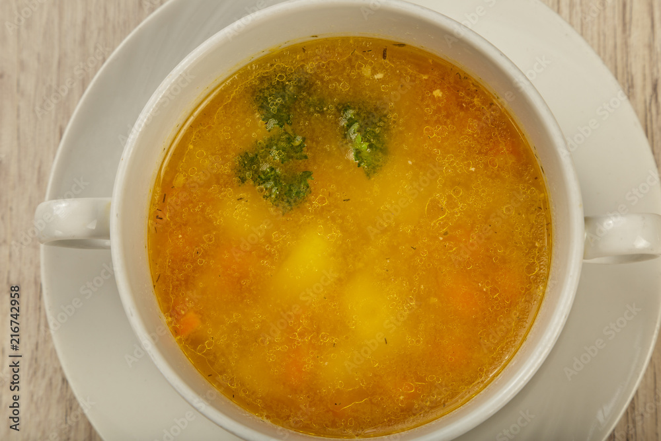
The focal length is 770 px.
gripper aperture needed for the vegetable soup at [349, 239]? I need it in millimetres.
110 millimetres
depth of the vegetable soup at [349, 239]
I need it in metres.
0.213 metres
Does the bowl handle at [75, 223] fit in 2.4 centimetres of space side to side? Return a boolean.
true
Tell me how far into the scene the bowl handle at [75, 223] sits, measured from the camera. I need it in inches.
7.3 inches
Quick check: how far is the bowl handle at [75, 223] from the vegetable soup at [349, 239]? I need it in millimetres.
72 millimetres
